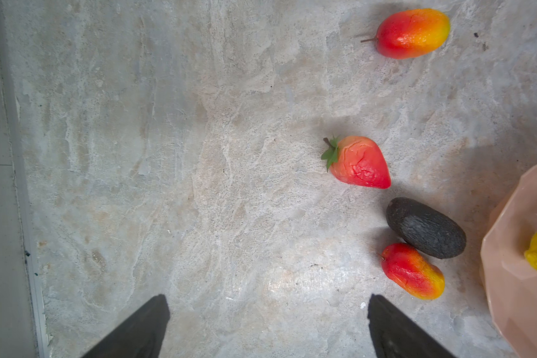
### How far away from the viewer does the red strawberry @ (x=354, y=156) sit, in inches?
about 8.7 in

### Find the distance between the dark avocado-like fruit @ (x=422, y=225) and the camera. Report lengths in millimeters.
about 240 mm

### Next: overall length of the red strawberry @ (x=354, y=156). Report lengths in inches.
about 2.7 in

